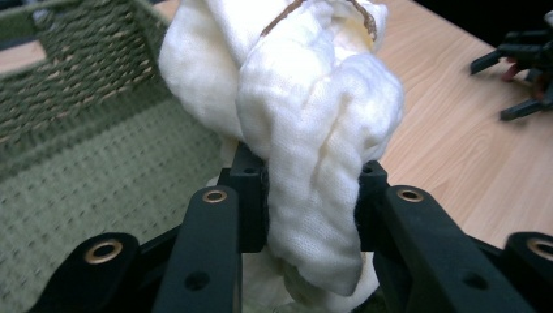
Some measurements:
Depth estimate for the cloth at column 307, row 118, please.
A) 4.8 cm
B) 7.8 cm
B
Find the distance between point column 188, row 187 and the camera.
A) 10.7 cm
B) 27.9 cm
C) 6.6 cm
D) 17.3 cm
B
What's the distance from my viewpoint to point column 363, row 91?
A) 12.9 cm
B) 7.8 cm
B
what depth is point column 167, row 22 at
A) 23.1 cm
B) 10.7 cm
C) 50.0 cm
A
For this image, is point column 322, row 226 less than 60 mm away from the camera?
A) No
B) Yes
A
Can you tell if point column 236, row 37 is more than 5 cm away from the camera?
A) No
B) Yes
B
